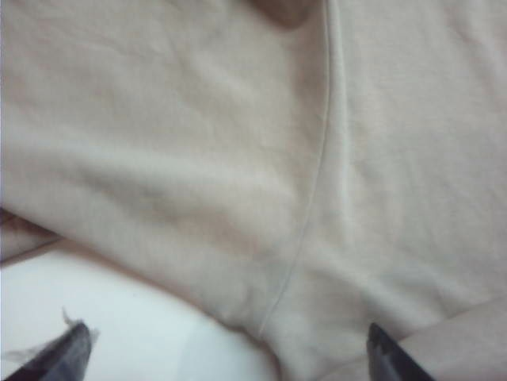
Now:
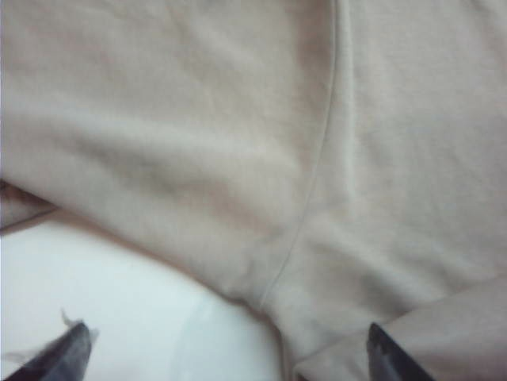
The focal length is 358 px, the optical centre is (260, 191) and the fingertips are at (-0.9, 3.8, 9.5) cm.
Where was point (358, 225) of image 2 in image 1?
[354, 252]
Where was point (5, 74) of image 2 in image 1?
[12, 108]
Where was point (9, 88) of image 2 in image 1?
[17, 123]
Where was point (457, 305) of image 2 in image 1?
[451, 329]
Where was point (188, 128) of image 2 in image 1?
[189, 159]
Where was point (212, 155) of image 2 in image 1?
[212, 184]
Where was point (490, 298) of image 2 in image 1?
[484, 322]
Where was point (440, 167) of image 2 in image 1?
[433, 193]
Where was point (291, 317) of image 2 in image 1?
[290, 344]
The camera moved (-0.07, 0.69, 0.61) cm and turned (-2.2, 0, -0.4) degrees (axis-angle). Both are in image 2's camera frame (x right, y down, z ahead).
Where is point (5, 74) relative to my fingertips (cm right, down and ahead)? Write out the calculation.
In image 1: (12, 108)
Lens distortion: small
Without the rotation = (12, 108) rotated by (2.2, 0, 0.4) degrees = (10, 92)
Disparity in y = 92 - 74 = 18 px
Pixels from centre = 92 - 191 = -99 px
Depth = (focal length * move down - pixels from centre * move ahead) / disparity = (358 * 0.69 - (-99) * 0.61) / 18 = (247.02 - (-60.39)) / 18 = 307.41 / 18 = 17.1 cm
Right of the camera = (x - centre x) * depth / focal length = (5 - 260) * 17.1 / 358 = -12.2 cm
Down from the camera = (y - centre y) * depth / focal length = (74 - 191) * 17.1 / 358 = -5.6 cm
From the fingertips = (right, down, depth) - fingertips = (-12.2, -5.6, 17.1) - (-0.9, 3.8, 9.5) = (-11.3, -9.4, 7.6) cm
Would the fingertips close on that exact spot? no
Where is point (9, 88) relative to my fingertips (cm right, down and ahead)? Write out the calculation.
In image 1: (17, 123)
Lens distortion: small
Without the rotation = (17, 123) rotated by (2.2, 0, 0.4) degrees = (16, 107)
Disparity in y = 107 - 88 = 19 px
Pixels from centre = 107 - 191 = -84 px
Depth = (focal length * move down - pixels from centre * move ahead) / disparity = (358 * 0.69 - (-84) * 0.61) / 19 = (247.02 - (-51.24)) / 19 = 298.26 / 19 = 15.7 cm
Right of the camera = (x - centre x) * depth / focal length = (9 - 260) * 15.7 / 358 = -11.0 cm
Down from the camera = (y - centre y) * depth / focal length = (88 - 191) * 15.7 / 358 = -4.5 cm
From the fingertips = (right, down, depth) - fingertips = (-11.0, -4.5, 15.7) - (-0.9, 3.8, 9.5) = (-10.1, -8.3, 6.2) cm
Would the fingertips close on that exact spot? no
